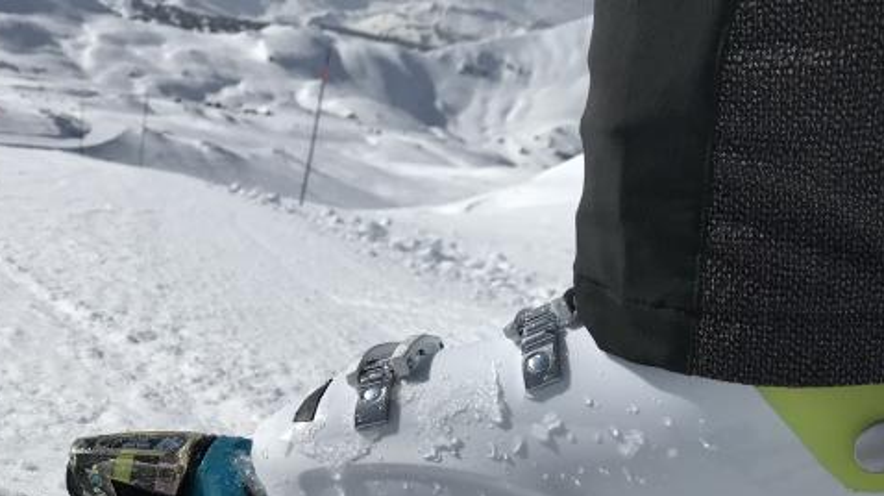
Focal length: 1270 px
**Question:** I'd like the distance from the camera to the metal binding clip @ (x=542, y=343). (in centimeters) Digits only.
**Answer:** 72.3

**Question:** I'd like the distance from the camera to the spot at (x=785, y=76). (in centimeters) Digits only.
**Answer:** 61.5

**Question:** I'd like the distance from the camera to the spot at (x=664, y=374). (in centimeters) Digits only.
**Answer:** 67.6

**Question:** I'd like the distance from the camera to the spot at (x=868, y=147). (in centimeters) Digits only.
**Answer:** 61.6

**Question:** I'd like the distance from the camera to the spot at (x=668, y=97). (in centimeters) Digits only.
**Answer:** 63.2

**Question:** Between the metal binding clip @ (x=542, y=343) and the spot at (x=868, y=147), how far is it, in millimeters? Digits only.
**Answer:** 199

